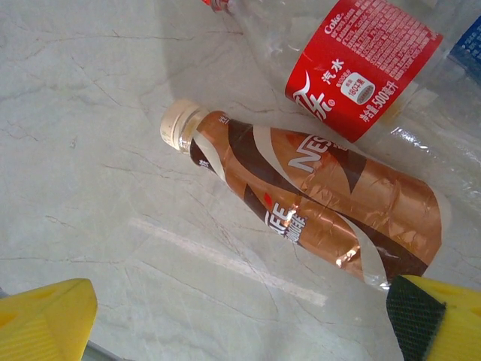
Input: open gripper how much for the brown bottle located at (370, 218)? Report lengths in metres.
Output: 0.055 m
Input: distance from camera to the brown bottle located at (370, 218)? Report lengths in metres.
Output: 0.133 m
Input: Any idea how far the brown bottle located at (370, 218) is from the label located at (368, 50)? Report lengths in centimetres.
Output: 7.3 cm
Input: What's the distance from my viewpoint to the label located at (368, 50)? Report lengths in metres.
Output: 0.124 m
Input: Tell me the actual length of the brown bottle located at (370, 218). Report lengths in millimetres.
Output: 161 mm
